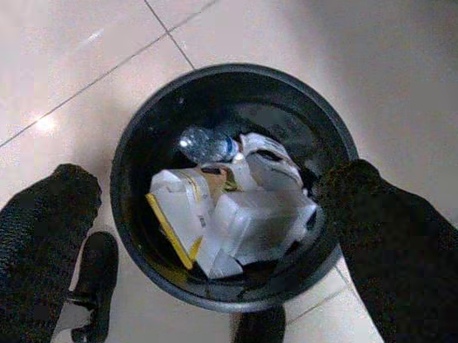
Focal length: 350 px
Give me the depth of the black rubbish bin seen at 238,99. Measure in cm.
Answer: 44.3
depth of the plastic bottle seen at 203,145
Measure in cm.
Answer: 45.6
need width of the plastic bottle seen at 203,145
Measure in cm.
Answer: 4.6
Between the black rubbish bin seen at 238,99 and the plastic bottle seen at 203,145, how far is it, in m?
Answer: 0.074
